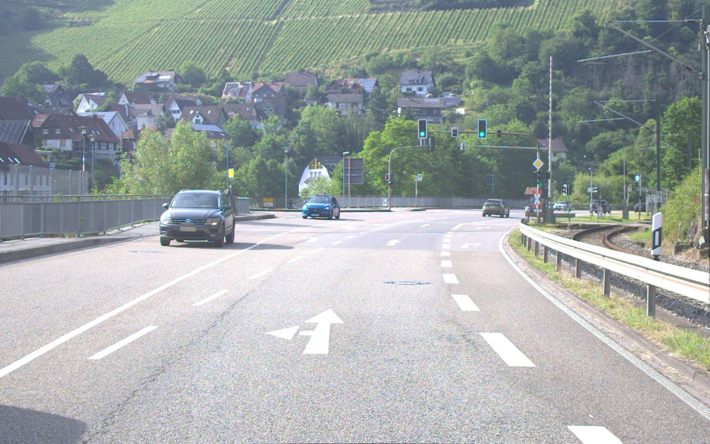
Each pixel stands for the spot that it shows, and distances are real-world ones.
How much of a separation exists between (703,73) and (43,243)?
68.1 feet

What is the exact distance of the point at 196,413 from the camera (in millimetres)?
9140

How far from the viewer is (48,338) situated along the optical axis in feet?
44.3

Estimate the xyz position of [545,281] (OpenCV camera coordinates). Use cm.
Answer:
(385, 127, 2530)

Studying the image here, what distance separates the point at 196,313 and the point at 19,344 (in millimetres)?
4052

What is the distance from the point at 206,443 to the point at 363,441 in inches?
39.2

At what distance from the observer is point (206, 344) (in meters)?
13.2

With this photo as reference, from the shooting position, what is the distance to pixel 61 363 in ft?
37.7

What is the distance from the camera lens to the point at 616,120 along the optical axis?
70.0 m

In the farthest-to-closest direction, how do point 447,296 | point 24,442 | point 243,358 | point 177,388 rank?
point 447,296, point 243,358, point 177,388, point 24,442

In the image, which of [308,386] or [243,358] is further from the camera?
[243,358]

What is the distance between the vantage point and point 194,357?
1210cm

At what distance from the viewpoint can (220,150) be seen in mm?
64912

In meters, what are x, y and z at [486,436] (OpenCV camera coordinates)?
(0.88, 1.44, 8.38)

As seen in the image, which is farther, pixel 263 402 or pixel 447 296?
pixel 447 296

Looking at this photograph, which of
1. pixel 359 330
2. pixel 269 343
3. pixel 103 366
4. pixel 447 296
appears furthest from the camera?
pixel 447 296

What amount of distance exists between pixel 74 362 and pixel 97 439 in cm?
367

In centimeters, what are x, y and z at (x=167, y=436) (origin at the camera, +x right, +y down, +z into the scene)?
(-120, 141, 823)

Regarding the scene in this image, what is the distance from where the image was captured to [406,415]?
908 cm

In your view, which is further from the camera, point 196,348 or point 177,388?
point 196,348

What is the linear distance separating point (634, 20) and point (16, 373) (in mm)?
31843

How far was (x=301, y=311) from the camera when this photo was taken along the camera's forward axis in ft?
56.8

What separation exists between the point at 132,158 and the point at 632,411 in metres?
58.7
